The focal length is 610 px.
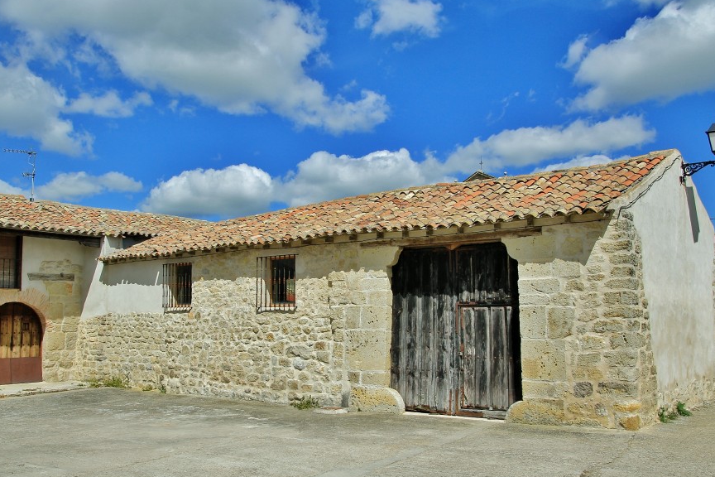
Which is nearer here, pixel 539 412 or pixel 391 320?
pixel 539 412

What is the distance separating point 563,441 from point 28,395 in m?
10.9

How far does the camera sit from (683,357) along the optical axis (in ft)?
30.1

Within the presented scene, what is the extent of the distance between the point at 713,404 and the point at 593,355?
14.1 feet

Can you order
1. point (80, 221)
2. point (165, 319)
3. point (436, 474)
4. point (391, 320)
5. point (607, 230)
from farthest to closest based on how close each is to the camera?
1. point (80, 221)
2. point (165, 319)
3. point (391, 320)
4. point (607, 230)
5. point (436, 474)

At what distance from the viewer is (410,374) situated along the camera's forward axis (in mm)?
9221

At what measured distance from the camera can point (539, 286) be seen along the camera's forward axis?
8019mm

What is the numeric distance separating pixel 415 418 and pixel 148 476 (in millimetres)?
4138

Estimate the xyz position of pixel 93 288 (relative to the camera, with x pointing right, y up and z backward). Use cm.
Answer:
(-637, -121, -1458)

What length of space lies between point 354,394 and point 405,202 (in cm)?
342

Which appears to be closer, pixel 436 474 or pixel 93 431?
pixel 436 474

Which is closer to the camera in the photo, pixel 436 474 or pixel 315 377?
pixel 436 474

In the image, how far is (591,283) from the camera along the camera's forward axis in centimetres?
769

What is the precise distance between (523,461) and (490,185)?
16.9ft

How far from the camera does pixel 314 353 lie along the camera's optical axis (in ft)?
32.8

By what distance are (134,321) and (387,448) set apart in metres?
8.53

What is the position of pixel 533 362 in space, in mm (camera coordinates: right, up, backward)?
(2284, -1610, -7924)

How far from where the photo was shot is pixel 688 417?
8.63 m

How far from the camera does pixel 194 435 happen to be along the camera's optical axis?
7.82 metres

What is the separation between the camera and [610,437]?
22.9ft

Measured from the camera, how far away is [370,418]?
878 cm

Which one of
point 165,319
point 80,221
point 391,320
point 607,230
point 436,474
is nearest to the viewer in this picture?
point 436,474

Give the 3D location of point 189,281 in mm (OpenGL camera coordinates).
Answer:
(-3548, -922, -12848)
